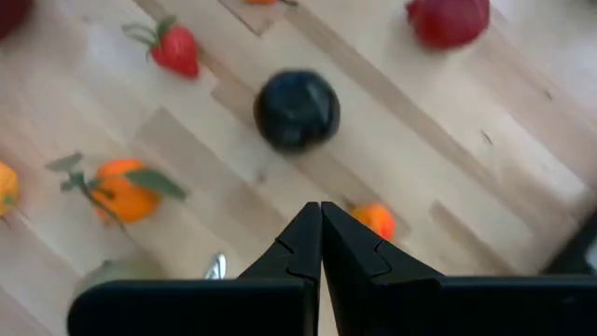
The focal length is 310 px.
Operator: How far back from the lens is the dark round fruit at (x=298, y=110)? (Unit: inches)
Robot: about 7.2 inches
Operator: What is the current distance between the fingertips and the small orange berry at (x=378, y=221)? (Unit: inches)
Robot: about 4.4 inches
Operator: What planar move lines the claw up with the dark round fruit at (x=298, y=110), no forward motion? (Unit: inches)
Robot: left: 0.4 inches, up: 0.9 inches
